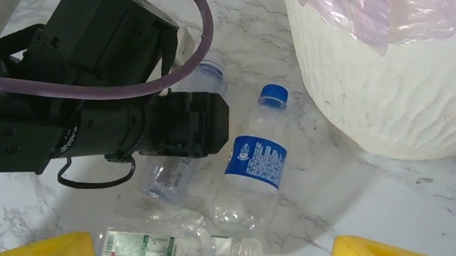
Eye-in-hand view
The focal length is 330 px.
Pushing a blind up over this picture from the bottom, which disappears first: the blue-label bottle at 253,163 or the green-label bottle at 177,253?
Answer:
the green-label bottle
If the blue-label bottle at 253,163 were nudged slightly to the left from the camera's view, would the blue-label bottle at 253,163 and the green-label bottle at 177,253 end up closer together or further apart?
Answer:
closer together
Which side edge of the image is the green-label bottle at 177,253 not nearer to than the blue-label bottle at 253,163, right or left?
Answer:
right
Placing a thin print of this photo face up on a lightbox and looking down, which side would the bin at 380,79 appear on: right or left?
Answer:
right
